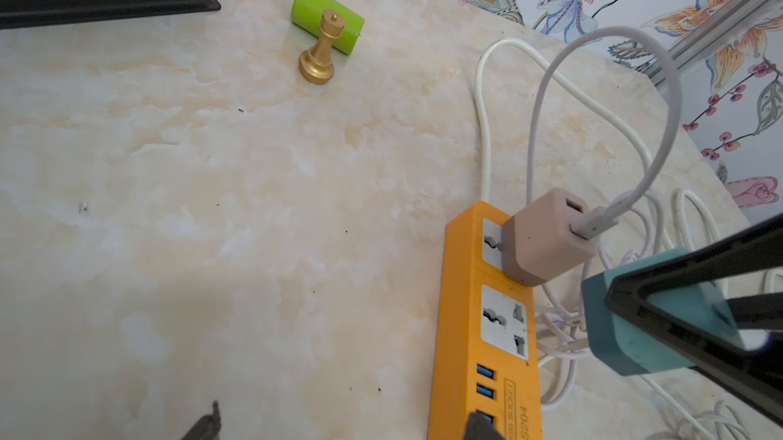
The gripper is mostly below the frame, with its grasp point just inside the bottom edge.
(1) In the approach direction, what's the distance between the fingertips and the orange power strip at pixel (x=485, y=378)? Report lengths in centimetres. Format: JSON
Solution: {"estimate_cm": 6.8}
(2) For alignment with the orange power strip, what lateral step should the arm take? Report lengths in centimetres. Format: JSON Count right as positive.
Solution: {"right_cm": 7.3}
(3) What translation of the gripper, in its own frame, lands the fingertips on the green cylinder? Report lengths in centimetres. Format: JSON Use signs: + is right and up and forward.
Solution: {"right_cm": -2.5, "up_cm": 11.9, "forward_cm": 26.7}
